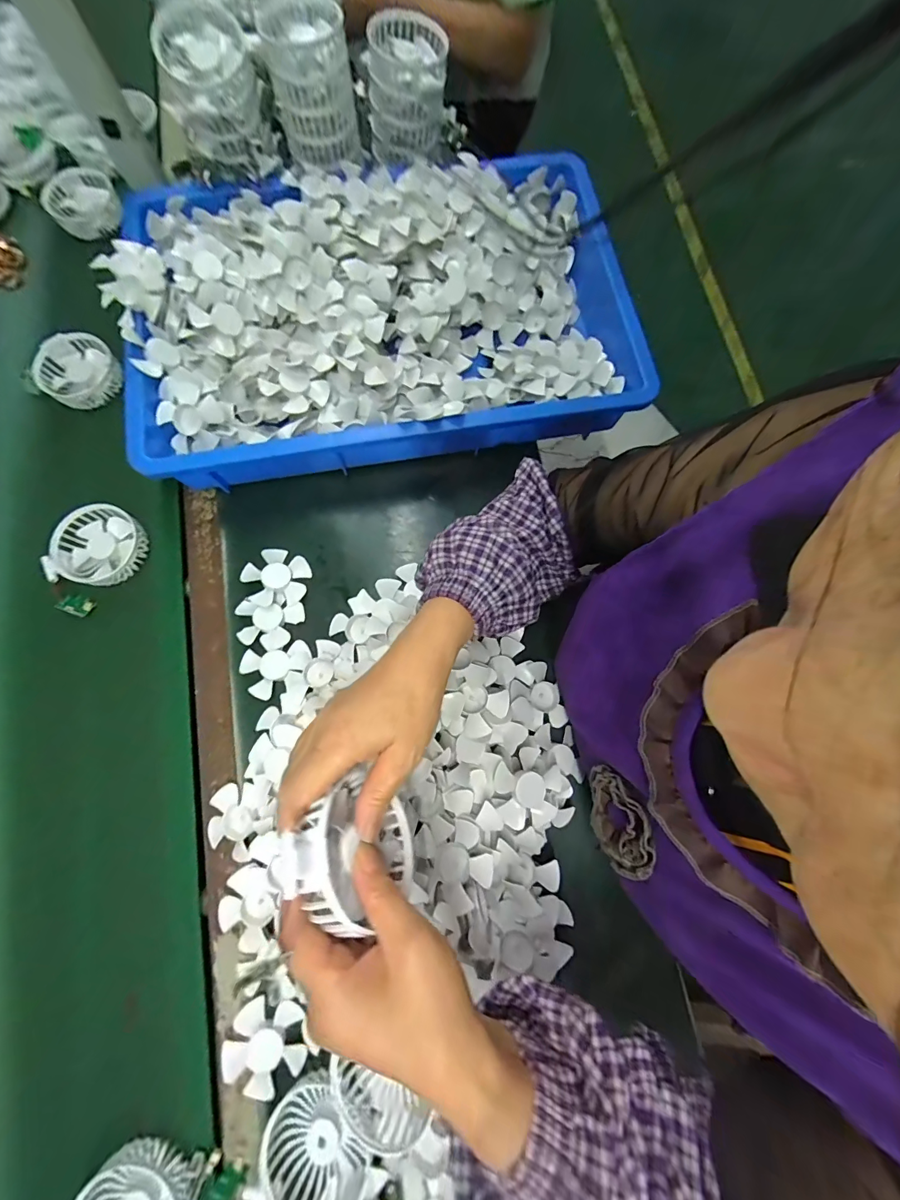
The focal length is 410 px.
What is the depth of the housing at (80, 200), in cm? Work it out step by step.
Opposite edges: (40, 204), (121, 204)
Physical span ≈ 11.4 cm
Span in the image = 121 − 40 = 81 px
Depth = focal length × physical span / span in the image = 410 × 11.4 / 81 = 57.7 cm
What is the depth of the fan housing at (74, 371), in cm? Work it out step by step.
Opposite edges: (26, 372), (122, 372)
Physical span ≈ 12.1 cm
Span in the image = 122 − 26 = 96 px
Depth = focal length × physical span / span in the image = 410 × 12.1 / 96 = 51.7 cm
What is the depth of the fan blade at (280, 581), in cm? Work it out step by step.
Opposite edges: (239, 577), (311, 577)
Physical span ≈ 8.1 cm
Span in the image = 311 − 239 = 72 px
Depth = focal length × physical span / span in the image = 410 × 8.1 / 72 = 46.1 cm
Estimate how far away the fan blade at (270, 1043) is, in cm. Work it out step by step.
Opposite edges: (262, 995), (262, 1102)
Physical span ≈ 9.4 cm
Span in the image = 1102 − 995 = 107 px
Depth = focal length × physical span / span in the image = 410 × 9.4 / 107 = 36.0 cm
